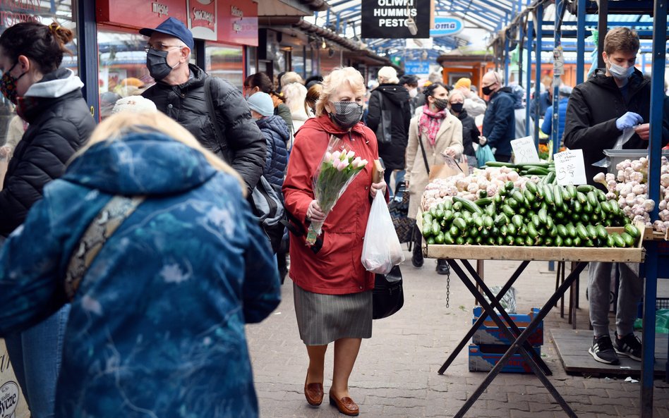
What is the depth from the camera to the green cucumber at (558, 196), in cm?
435.9
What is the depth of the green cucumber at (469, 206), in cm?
437.7
